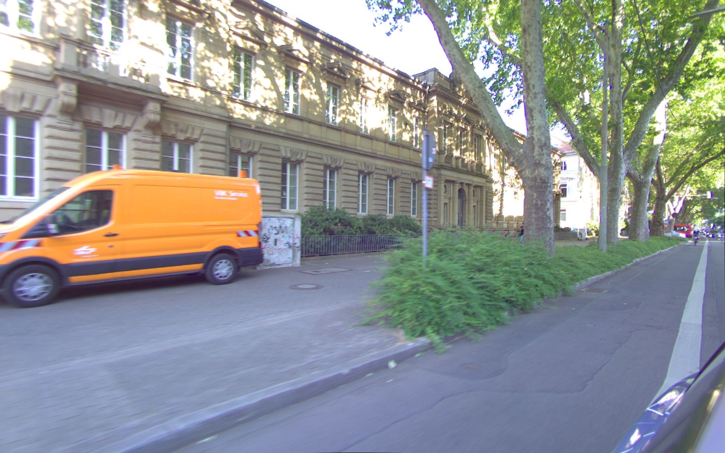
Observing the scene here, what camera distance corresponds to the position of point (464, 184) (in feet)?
91.0

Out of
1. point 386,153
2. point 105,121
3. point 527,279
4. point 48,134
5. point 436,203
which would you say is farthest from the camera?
point 436,203

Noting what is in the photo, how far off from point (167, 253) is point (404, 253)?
4.84m

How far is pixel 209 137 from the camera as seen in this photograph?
45.2ft

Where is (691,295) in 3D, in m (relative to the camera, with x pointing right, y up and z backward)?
(7.35, -1.55, -8.27)

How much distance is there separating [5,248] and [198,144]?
27.1 feet

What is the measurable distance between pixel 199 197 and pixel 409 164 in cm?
1738

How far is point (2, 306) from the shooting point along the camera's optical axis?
609cm

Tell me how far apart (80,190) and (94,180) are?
276 mm

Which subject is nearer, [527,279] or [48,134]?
[527,279]

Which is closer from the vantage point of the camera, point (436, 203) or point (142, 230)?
point (142, 230)

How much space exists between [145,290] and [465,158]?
79.2ft

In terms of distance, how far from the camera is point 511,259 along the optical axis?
6698 mm

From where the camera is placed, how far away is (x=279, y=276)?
9530mm

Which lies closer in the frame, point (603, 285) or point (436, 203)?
point (603, 285)

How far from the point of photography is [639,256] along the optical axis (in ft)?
55.5

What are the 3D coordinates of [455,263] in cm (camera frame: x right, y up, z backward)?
(167, -68, -641)

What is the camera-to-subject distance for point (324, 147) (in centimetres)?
1856

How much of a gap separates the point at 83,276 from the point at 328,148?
1335cm

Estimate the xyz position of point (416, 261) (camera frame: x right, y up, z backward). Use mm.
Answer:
(866, -563, -5513)

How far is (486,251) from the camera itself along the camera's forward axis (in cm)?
717

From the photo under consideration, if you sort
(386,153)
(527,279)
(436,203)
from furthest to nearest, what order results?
(436,203)
(386,153)
(527,279)

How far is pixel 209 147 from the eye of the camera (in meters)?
13.8
